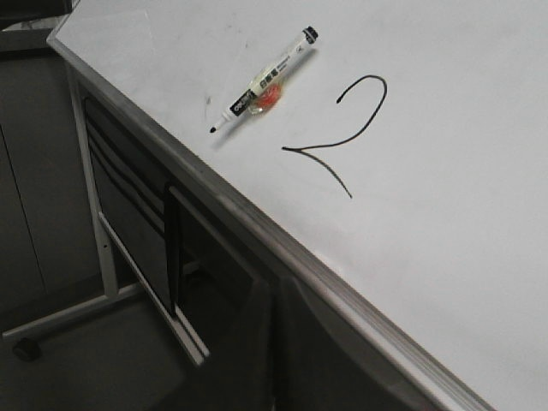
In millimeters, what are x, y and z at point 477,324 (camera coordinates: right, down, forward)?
(115, 73, 244)

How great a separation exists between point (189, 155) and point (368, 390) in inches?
16.00

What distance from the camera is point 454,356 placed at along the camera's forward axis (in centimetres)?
24.5

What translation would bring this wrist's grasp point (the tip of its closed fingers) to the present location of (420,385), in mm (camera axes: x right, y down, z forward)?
(82, 78, 127)

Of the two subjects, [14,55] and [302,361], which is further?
[14,55]

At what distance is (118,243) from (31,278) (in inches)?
14.56

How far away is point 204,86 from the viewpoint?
0.482 meters

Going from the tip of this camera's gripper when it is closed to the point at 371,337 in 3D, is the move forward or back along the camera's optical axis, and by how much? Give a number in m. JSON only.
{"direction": "forward", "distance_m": 0.153}

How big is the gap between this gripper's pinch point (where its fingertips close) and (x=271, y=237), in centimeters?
22.6

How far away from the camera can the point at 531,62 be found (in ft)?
0.925

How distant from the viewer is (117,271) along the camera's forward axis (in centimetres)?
129.4

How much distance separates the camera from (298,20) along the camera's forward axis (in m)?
0.433

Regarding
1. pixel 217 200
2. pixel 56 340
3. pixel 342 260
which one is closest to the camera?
pixel 342 260

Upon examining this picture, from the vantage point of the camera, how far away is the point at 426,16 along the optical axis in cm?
34.3

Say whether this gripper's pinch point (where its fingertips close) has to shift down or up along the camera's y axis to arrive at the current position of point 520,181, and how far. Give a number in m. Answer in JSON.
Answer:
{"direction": "up", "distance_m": 0.041}

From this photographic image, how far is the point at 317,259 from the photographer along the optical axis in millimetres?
318

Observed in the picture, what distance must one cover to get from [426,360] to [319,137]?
191mm

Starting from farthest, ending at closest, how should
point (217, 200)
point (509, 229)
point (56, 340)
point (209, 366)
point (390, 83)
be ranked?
point (56, 340)
point (217, 200)
point (390, 83)
point (509, 229)
point (209, 366)

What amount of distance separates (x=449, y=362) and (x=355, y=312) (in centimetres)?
6.3

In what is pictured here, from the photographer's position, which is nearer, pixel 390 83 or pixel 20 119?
pixel 390 83

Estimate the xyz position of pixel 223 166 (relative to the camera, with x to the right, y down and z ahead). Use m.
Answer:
(-0.054, -0.030, 0.415)

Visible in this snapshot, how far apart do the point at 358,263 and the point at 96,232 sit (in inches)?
40.40

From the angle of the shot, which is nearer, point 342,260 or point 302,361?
point 302,361

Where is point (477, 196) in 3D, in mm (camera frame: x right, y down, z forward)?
(128, 0, 270)

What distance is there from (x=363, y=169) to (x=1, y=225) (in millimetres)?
1036

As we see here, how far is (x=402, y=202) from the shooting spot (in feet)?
0.974

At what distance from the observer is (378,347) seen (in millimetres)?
267
